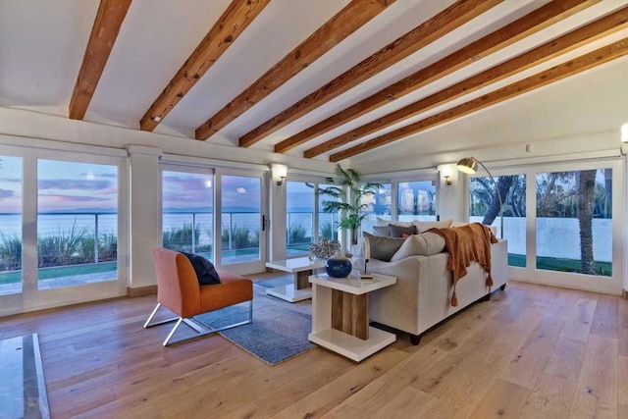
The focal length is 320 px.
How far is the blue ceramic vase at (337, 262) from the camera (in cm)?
278.1
